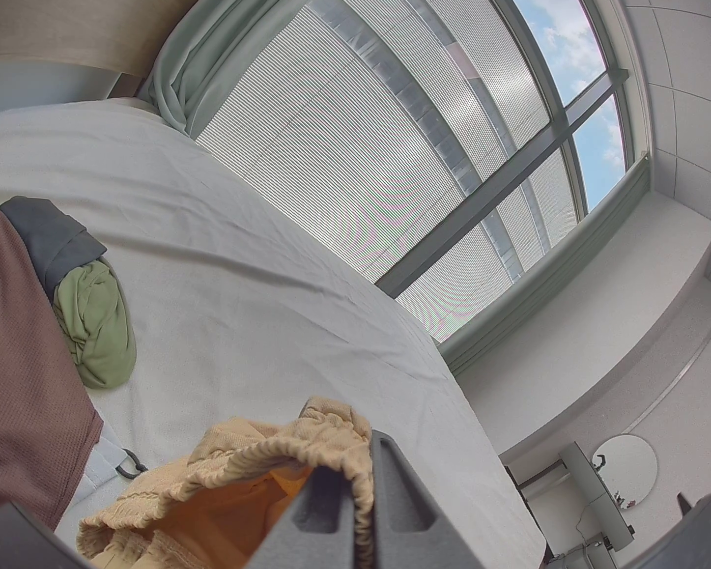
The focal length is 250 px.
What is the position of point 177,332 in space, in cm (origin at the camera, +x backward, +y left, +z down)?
(-29.3, 23.8, 6.2)

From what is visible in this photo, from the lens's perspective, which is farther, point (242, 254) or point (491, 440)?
point (491, 440)

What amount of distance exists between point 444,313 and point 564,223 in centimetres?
121.4

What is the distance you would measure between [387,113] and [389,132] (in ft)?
0.310

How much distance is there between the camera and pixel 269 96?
0.903m

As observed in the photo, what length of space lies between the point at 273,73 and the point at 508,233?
1.602 metres

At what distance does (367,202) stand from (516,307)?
4.527 feet

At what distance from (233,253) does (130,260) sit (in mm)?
240

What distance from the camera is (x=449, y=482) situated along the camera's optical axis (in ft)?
1.597

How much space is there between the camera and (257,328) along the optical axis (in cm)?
42.6

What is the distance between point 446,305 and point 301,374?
150.4 cm

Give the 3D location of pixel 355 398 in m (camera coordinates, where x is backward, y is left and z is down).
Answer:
(-0.494, -0.001, 0.235)

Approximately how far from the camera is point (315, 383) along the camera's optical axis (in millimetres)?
437

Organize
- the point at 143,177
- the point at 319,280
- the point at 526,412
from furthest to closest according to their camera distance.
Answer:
1. the point at 526,412
2. the point at 319,280
3. the point at 143,177

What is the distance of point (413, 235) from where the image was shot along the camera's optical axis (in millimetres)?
1498

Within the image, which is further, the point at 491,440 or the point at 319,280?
the point at 491,440

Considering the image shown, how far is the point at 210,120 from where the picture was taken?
33.92 inches

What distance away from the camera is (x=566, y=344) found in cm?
155.7

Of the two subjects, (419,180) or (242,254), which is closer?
(242,254)

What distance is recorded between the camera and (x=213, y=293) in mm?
400

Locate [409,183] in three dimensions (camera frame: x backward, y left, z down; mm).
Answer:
(-1299, -287, -544)

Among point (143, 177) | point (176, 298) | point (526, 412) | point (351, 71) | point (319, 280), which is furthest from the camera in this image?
point (526, 412)

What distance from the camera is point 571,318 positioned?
5.312 ft
